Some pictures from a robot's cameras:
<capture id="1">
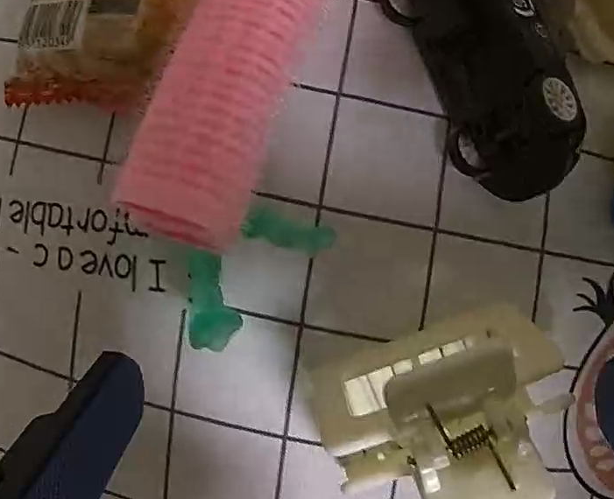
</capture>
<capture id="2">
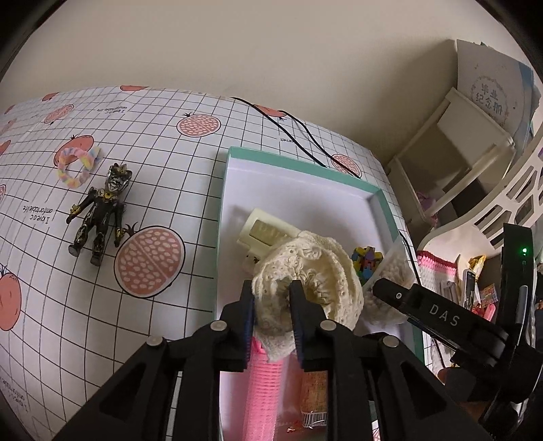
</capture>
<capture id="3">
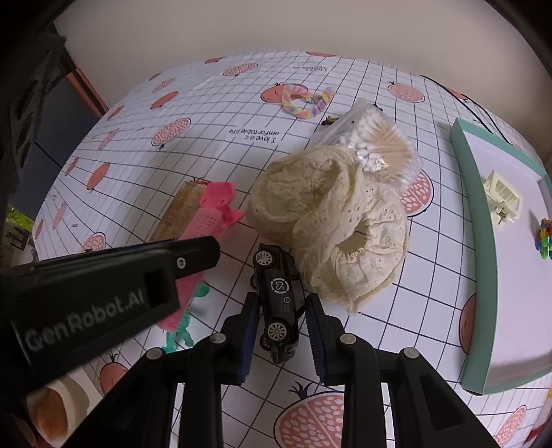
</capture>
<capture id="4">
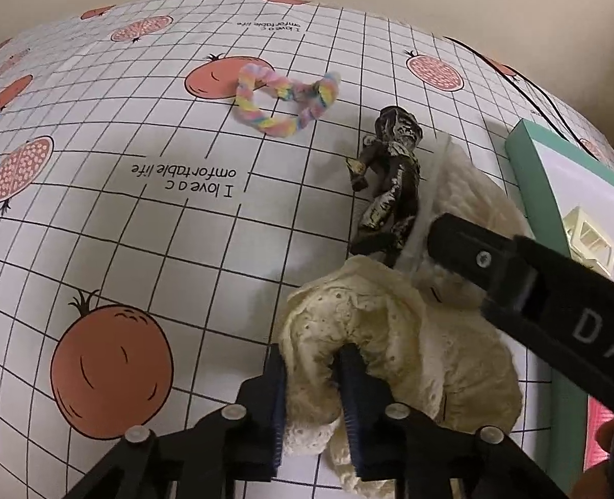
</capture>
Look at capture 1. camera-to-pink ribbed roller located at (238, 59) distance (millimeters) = 91
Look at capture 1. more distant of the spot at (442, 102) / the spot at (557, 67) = spot at (442, 102)
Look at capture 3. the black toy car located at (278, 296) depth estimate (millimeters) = 116
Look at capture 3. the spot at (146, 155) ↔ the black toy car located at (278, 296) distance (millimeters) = 291
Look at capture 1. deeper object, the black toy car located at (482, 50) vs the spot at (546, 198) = spot at (546, 198)
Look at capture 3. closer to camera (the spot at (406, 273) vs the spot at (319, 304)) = spot at (319, 304)
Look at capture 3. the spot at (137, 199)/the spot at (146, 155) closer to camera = spot at (137, 199)
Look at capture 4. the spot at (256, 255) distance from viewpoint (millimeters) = 148
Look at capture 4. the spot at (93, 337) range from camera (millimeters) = 119
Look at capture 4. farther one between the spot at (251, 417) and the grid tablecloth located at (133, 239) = grid tablecloth located at (133, 239)
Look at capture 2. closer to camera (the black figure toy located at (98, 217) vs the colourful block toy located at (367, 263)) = black figure toy
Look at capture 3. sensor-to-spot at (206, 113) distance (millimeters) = 265
